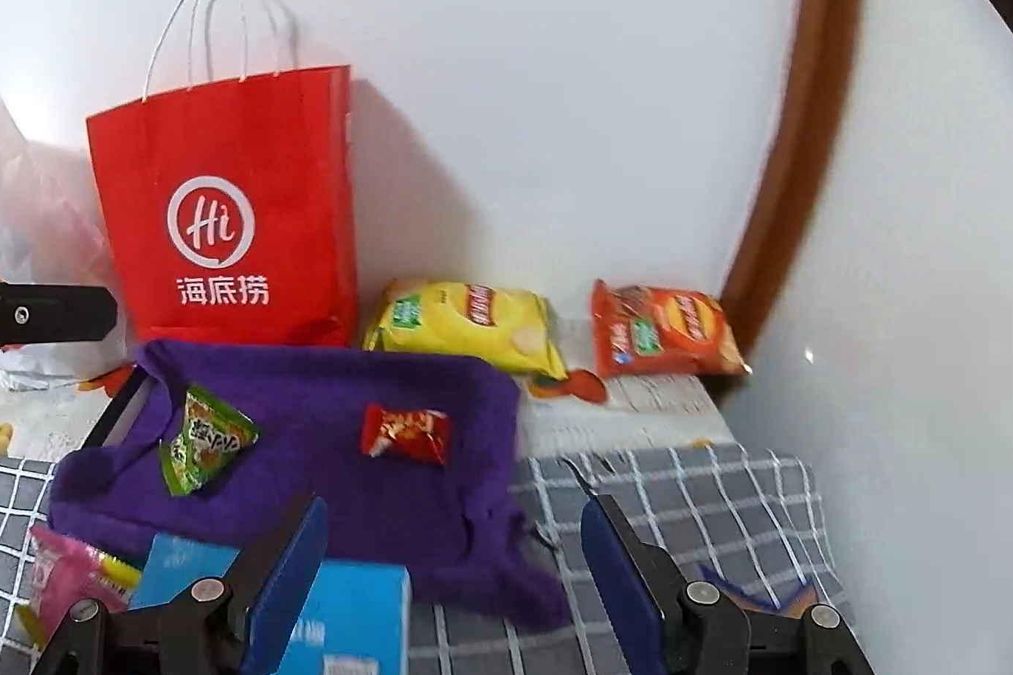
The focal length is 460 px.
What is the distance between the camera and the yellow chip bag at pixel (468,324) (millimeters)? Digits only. 432
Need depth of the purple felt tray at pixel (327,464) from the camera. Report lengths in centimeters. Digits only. 33.7
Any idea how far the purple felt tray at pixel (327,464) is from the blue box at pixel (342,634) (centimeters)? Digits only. 16.3
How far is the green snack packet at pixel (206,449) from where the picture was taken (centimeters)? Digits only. 29.7
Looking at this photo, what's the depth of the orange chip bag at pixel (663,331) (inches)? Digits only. 18.1
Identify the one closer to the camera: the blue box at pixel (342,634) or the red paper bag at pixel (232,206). blue box
